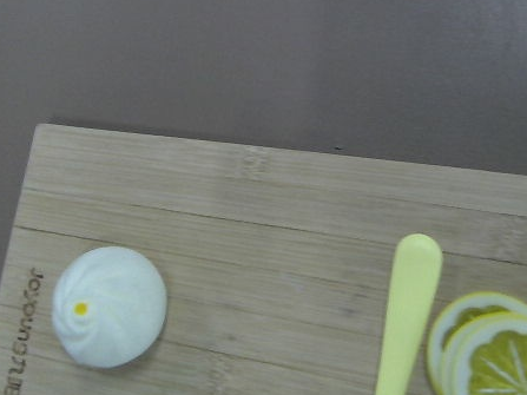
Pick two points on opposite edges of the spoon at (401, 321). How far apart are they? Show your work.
Real size ≈ 1.8 cm
Endpoints: (385, 319), (425, 326)
Size in pixels = √((425 - 385)² + (326 - 319)²) = 41 px
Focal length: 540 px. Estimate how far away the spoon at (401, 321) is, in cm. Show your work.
Depth = focal length · real size / size in pixels = 540 · 1.8 / 41 = 23.7 cm
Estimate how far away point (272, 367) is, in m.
0.274
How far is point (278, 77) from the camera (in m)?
0.324
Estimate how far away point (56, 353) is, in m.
0.302
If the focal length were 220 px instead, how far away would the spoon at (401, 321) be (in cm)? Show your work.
Depth = focal length · real size / size in pixels = 220 · 1.8 / 41 = 9.7 cm
